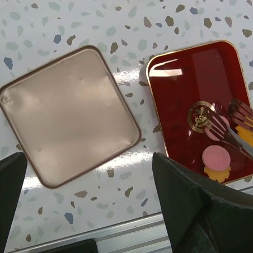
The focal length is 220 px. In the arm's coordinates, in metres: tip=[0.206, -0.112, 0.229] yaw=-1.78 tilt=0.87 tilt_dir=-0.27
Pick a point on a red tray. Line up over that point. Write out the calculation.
Red tray: pixel (180, 91)
Where the gripper would land: (84, 138)
Error right in the image ≈ 0.168 m
Error up in the image ≈ 0.081 m
Image right, in the arm's axes = (cos(yaw), sin(yaw)) = (cos(-1.78), sin(-1.78)) = (-0.208, -0.978)
Image up, in the arm's axes = (-sin(yaw), cos(yaw)) = (0.978, -0.208)
Move = error right * image right + error up * image up = 0.168 * (-0.208, -0.978) + 0.081 * (0.978, -0.208) = (0.044, -0.181) m
Goal = tip + move = (0.206, -0.112) + (0.044, -0.181) = (0.250, -0.293) m
Length of the move = sqrt(0.044^2 + (-0.181)^2) = 0.186 m
Lined up already (within 0.02 m)? 0.186 >= 0.02, so no
